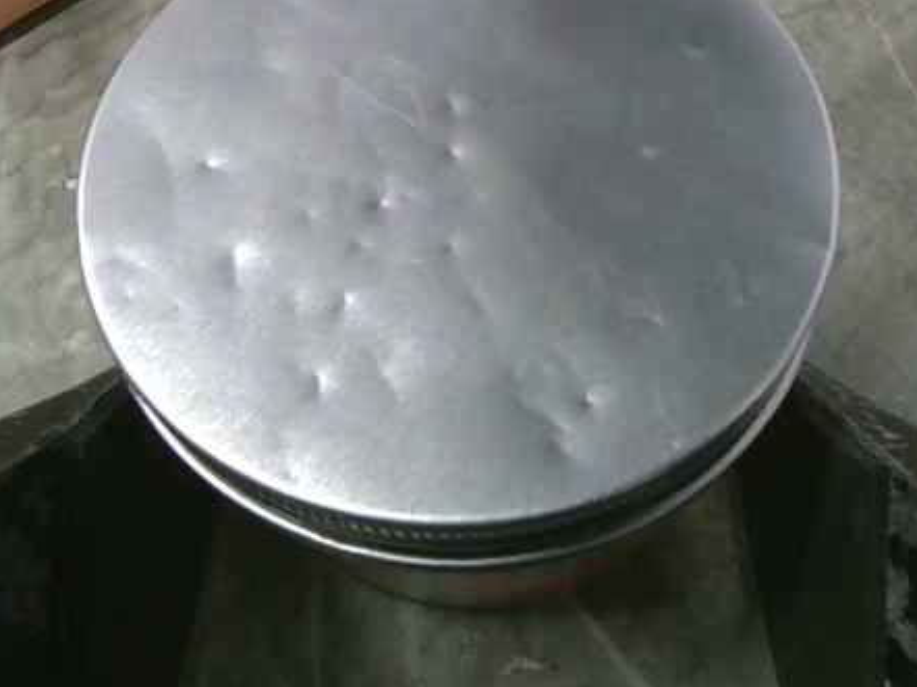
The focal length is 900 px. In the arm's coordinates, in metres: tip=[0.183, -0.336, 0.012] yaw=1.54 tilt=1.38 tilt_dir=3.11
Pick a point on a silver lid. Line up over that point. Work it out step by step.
Silver lid: at (463, 165)
Spot straight below the gripper: (488, 337)
Gap right in the picture ≈ -0.003 m
Gap up in the picture ≈ -0.005 m (measured in the arm's xy plane; from this camera angle, the point appears above the landing spot)
Picture right, in the arm's axes = (cos(yaw), sin(yaw)) = (cos(1.54), sin(1.54)) = (0.031, 1.000)
Picture up, in the arm's axes = (-sin(yaw), cos(yaw)) = (-1.000, 0.031)
Move = gap right × picture right + gap up × picture up = -0.003 × (0.031, 1.000) + (-0.005) × (-1.000, 0.031) = (0.005, -0.003) m
Target = tip + move = (0.183, -0.336) + (0.005, -0.003) = (0.188, -0.339) m
Distance to move = √(0.005² + (-0.003)²) = 0.006 m
Lined up already (within 0.02 m)? 0.006 < 0.02, so yes
